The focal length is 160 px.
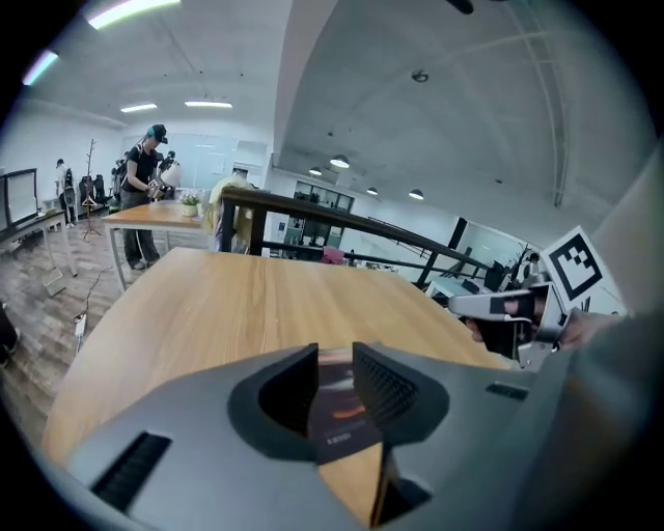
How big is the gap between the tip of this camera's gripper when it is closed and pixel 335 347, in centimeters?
25.1

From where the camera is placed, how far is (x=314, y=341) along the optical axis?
0.325 meters

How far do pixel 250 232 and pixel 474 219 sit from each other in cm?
651.5

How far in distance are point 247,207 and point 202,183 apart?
16.241ft

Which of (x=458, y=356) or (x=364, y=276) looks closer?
(x=458, y=356)

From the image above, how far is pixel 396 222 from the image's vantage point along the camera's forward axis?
20.701 ft

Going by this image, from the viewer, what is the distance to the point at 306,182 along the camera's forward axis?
6082 millimetres

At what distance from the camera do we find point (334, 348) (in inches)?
12.60

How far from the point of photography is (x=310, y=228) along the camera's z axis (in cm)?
681.5

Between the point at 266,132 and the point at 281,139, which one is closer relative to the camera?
the point at 281,139

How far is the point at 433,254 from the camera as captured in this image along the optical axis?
4.089ft

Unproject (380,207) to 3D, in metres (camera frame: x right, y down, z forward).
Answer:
(2.230, -2.676, 6.771)

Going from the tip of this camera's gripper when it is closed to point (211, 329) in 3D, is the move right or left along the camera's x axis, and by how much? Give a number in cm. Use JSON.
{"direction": "left", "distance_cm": 25.4}

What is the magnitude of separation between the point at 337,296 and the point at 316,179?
270.91 inches

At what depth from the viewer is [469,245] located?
4408mm

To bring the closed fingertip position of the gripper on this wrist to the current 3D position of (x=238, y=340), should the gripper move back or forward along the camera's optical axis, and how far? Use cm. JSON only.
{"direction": "forward", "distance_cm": 15.3}

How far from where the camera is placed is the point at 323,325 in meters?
0.382

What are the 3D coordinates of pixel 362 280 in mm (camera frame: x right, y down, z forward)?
(142, 68, 707)

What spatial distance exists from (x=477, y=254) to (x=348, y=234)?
5506 mm

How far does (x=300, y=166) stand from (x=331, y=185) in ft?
5.140

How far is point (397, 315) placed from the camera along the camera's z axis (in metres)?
0.511

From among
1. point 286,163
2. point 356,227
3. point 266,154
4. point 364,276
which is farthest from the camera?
point 286,163

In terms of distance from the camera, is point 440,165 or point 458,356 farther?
point 440,165

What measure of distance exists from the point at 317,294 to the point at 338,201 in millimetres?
6998

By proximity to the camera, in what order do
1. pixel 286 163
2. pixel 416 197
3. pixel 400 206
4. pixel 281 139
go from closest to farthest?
pixel 281 139, pixel 416 197, pixel 286 163, pixel 400 206

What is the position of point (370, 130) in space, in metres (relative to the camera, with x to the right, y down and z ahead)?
(0.983, -3.423, 3.136)

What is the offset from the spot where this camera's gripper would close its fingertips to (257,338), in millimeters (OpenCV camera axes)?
(-159, 96, 175)
